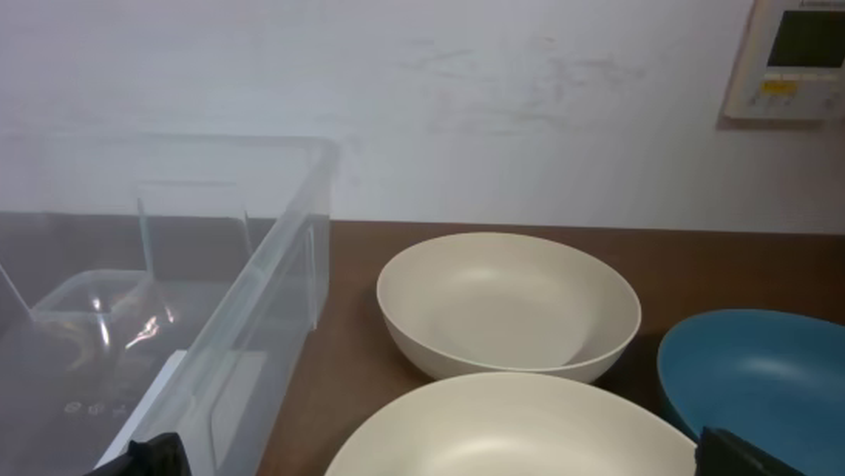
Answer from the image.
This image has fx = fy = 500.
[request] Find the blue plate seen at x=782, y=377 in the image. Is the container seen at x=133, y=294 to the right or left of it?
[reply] left
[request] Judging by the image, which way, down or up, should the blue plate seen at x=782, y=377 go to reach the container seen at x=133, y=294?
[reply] up
